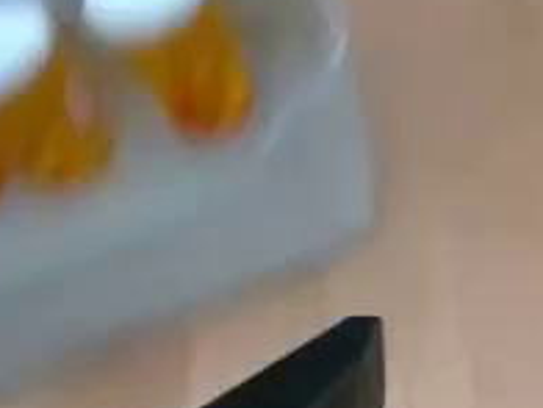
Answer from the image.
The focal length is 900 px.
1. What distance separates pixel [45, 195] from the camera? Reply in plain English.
0.381 metres.
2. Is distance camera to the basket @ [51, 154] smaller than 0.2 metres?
No
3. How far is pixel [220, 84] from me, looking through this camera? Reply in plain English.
0.356 metres or so.
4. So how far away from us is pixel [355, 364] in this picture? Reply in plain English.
It's about 0.090 metres away.
